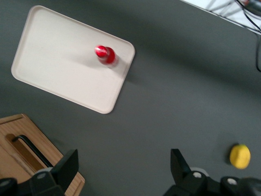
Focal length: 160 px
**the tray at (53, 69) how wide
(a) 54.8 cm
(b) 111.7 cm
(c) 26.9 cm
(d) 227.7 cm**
c

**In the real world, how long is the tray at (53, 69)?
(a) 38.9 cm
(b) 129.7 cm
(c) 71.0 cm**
a

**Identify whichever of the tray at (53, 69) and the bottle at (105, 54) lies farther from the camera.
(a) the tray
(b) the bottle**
a

